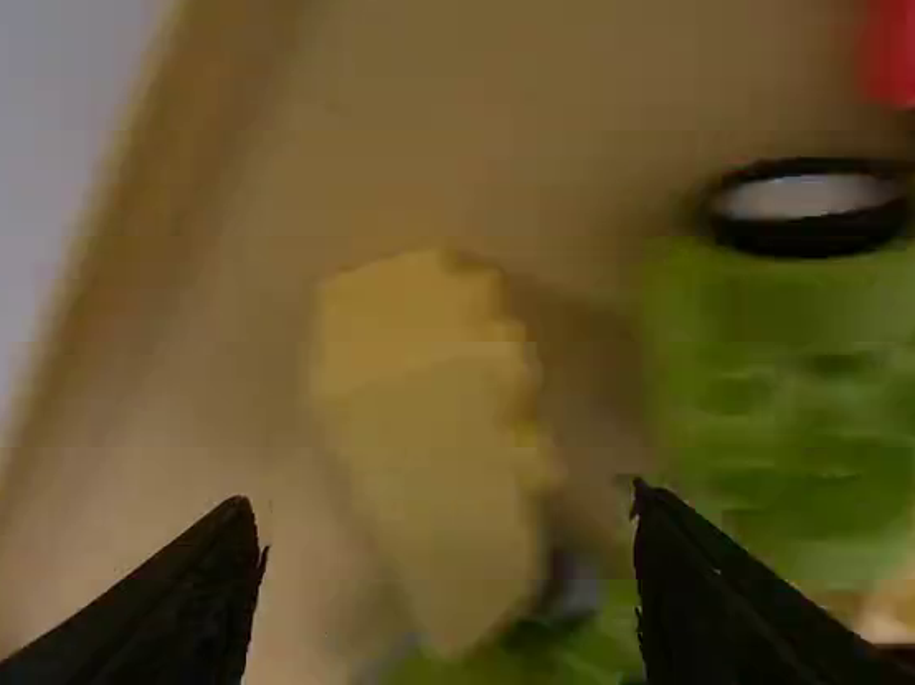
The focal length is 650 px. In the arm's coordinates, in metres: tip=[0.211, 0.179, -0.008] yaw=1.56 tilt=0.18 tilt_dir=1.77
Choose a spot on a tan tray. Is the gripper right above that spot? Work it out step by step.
Tan tray: at (506, 81)
Spot straight below the gripper: (447, 526)
Error right in the picture: about 0.012 m
Error up in the picture: about 0.060 m
Picture right, in the arm's axes = (cos(yaw), sin(yaw)) = (cos(1.56), sin(1.56)) = (0.011, 1.000)
Picture up, in the arm's axes = (-sin(yaw), cos(yaw)) = (-1.000, 0.011)
Move = error right * picture right + error up * picture up = 0.012 * (0.011, 1.000) + 0.060 * (-1.000, 0.011) = (-0.060, 0.013) m
Target = tip + move = (0.211, 0.179) + (-0.060, 0.013) = (0.151, 0.192) m
Distance to move = sqrt((-0.060)^2 + 0.013^2) = 0.061 m
Lined up (within 0.02 m)? 0.061 >= 0.02, so no
